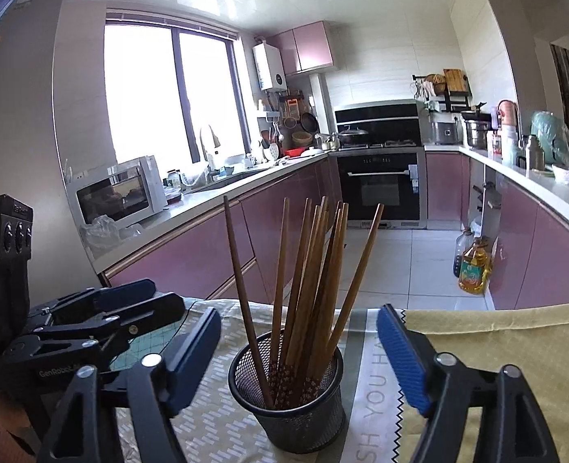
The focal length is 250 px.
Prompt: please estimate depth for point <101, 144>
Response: 101.1 centimeters

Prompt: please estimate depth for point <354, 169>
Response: 219.8 centimeters

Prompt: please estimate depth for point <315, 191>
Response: 204.6 centimeters

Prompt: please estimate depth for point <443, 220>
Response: 198.0 centimeters

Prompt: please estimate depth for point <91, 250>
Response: 56.2 centimeters

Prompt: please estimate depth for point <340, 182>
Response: 230.1 centimeters

